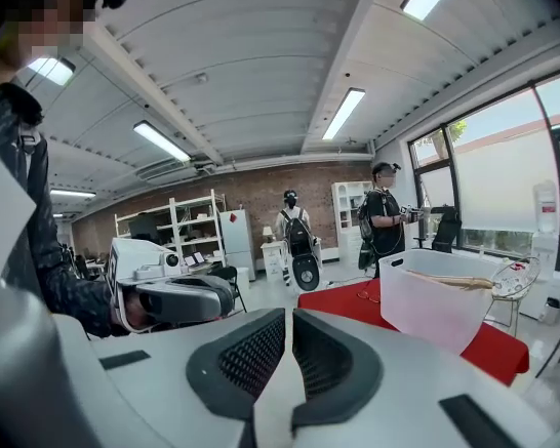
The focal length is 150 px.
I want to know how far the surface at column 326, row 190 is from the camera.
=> 4.31 m
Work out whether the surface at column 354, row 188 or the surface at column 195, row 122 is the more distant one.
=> the surface at column 354, row 188
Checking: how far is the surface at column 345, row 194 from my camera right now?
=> 3.99 m
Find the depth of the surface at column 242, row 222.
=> 3.58 m
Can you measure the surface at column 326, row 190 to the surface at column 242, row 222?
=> 2.51 m
